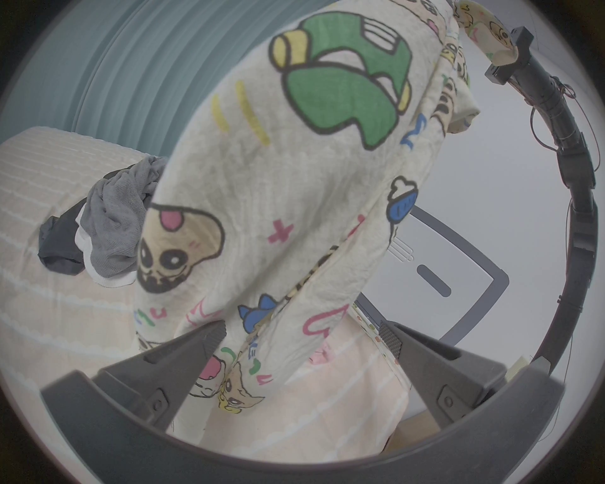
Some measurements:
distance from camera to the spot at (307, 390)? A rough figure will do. It's roughly 230 millimetres from the lens.
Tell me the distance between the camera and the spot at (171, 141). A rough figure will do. About 886 millimetres from the camera.
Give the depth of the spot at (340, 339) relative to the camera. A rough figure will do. Approximately 379 millimetres.
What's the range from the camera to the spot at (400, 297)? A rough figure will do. Around 554 millimetres.
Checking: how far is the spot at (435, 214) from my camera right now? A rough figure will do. 511 millimetres, roughly.
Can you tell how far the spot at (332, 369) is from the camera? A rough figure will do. I'd estimate 294 millimetres.
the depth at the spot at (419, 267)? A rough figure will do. 523 millimetres from the camera.
